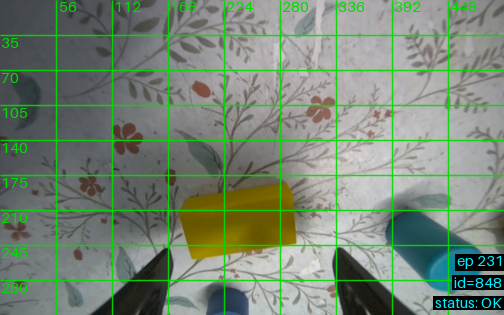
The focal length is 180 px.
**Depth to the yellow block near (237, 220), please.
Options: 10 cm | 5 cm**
10 cm

